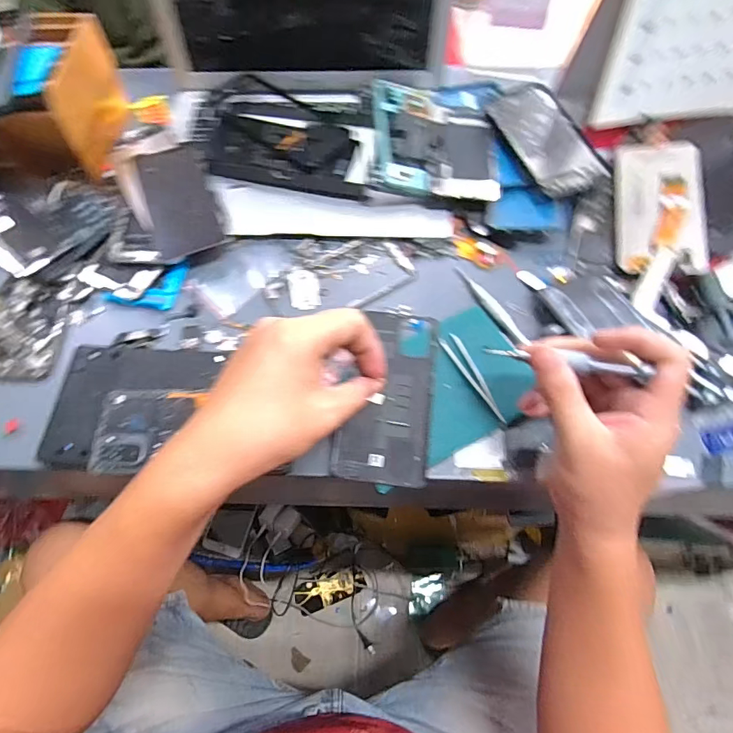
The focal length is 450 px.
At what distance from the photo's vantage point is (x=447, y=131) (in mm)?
513

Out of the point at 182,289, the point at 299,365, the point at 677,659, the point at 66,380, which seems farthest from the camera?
the point at 677,659

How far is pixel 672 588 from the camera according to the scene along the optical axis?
0.980 metres

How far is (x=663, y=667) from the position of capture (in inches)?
35.40

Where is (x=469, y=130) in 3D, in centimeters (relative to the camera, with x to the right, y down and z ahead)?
(11.0, -25.2, 51.1)

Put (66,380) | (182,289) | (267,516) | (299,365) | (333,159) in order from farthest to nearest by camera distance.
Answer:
(267,516) → (333,159) → (182,289) → (66,380) → (299,365)

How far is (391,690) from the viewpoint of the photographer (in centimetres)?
50.5

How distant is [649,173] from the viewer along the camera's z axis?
0.480 metres

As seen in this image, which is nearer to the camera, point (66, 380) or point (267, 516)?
point (66, 380)

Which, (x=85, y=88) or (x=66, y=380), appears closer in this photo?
(x=66, y=380)

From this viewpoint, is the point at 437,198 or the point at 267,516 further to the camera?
the point at 267,516

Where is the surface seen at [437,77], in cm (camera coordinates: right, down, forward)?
(8.1, -33.5, 55.9)

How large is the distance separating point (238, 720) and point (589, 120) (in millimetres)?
747

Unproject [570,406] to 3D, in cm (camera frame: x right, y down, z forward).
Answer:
(13.4, 2.8, 29.9)

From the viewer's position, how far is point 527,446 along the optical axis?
0.368m

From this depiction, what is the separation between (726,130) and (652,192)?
4.97 inches

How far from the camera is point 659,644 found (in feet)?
3.031

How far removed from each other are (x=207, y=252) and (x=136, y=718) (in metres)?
0.496

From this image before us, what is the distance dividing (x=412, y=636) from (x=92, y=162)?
97.7 centimetres

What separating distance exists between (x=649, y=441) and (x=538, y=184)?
0.302 meters

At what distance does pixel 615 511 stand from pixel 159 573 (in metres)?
0.302

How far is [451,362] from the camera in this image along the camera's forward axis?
1.264 feet

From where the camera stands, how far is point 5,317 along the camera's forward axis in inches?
16.41
